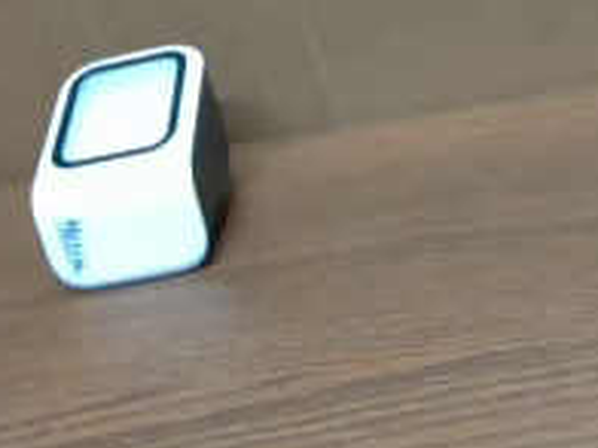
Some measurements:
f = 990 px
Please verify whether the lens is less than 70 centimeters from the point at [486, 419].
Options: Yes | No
Yes
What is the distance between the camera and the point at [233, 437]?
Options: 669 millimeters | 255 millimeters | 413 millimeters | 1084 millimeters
413 millimeters
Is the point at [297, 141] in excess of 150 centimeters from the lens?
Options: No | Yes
No
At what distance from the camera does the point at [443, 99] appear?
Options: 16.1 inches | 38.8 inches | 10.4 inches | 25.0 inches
25.0 inches
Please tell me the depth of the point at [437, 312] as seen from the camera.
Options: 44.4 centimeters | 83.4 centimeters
44.4 centimeters
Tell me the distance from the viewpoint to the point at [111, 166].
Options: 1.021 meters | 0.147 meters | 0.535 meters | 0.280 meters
0.535 meters
